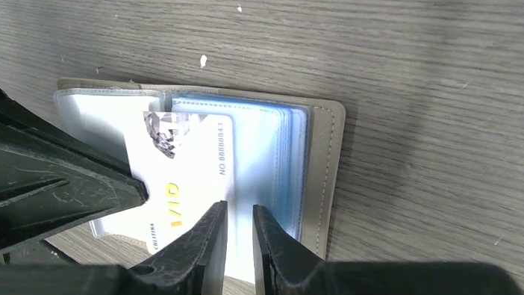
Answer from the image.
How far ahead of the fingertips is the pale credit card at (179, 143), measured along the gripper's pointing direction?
2.5 cm
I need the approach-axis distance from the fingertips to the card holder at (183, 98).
4.1 cm
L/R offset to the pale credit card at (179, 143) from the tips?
Left by 2.7 cm
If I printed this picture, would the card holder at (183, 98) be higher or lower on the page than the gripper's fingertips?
Higher
